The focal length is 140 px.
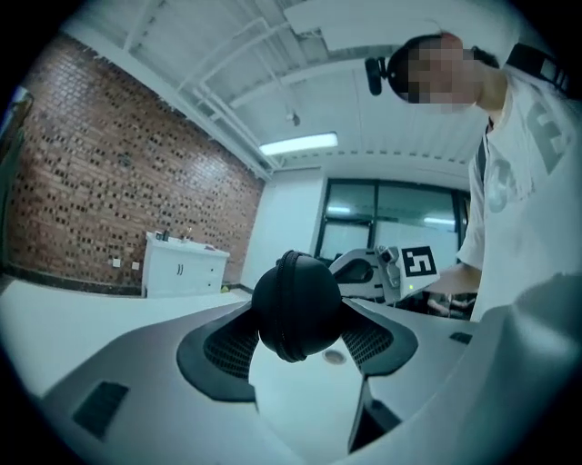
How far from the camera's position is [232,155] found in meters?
2.101

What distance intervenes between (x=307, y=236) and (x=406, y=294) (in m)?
2.085

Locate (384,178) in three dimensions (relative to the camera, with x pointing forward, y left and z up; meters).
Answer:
(2.241, -1.638, 1.010)

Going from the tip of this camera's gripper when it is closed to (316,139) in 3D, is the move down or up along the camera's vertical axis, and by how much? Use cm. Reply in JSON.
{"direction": "up", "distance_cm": 124.1}

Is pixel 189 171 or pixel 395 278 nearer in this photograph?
pixel 395 278

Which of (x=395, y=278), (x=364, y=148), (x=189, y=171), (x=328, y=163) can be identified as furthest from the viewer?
(x=328, y=163)

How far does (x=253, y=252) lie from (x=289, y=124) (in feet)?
7.623

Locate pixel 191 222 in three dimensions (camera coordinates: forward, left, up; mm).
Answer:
(1665, 1486, 142)

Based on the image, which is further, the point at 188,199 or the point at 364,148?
the point at 364,148

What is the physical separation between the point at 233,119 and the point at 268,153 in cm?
74.8

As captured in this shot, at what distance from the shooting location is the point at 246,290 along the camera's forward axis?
2.462 metres

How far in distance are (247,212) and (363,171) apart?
7.606ft

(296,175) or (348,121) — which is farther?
(296,175)

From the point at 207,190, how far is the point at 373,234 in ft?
8.866

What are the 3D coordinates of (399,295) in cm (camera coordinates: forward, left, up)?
(18.5, -17.0, -10.5)

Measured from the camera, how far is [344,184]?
8.440 feet

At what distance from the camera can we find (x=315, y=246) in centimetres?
237.9

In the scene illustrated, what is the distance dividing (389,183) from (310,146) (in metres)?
1.657

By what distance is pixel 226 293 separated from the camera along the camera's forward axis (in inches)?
21.71

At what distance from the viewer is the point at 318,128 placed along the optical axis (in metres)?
1.794

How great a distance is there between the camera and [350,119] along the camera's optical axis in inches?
59.31

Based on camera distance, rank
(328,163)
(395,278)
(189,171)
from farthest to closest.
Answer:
(328,163) > (189,171) > (395,278)

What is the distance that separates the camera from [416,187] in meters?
1.983

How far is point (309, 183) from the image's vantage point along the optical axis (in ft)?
8.185

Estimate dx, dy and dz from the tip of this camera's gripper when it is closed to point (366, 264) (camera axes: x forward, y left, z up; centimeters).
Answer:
(12.5, -12.1, -0.7)

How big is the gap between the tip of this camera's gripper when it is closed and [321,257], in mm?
2349

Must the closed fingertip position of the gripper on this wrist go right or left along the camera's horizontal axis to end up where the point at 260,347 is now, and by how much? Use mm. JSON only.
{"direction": "left", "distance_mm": 98}
